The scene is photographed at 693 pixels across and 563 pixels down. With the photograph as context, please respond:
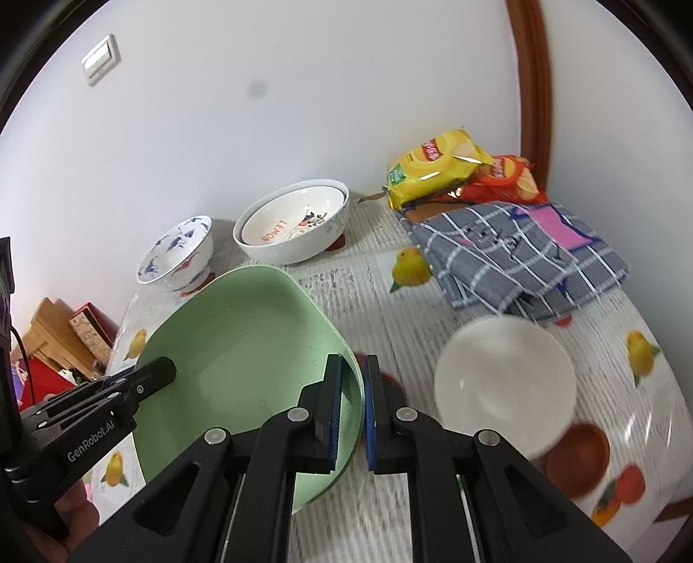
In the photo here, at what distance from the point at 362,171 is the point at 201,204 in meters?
0.33

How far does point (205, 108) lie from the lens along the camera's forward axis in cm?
32.8

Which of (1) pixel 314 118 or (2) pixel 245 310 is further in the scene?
(1) pixel 314 118

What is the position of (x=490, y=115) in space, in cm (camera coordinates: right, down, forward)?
(28.9, -37.7, 41.0)

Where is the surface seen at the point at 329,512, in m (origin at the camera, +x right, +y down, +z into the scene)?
(-0.019, 0.190, 0.176)

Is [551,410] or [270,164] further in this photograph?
[270,164]

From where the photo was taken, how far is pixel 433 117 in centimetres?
41.4

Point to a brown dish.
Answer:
(578, 455)

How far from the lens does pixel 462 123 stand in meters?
0.42

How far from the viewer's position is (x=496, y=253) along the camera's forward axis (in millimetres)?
290

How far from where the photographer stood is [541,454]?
162 mm

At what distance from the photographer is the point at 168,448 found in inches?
4.69

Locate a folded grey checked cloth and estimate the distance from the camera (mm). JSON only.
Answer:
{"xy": [520, 256], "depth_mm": 284}

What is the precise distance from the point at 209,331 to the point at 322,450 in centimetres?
13.6

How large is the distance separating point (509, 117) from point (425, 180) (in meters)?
0.31

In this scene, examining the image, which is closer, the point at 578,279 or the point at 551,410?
the point at 551,410

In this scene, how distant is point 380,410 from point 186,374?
0.473ft

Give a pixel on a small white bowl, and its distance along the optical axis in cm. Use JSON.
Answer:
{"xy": [505, 381], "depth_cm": 20.9}

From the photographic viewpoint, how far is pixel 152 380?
127mm

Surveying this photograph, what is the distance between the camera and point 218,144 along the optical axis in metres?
0.39
